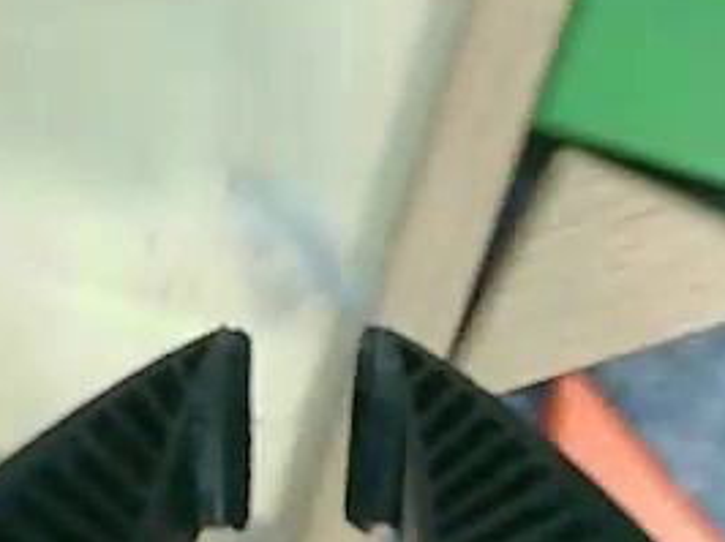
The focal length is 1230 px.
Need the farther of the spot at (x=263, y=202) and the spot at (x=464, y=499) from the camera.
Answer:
The spot at (x=263, y=202) is further away.
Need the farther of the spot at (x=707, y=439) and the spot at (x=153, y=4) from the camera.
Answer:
The spot at (x=707, y=439) is further away.
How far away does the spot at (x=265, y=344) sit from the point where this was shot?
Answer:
Around 0.14 m.
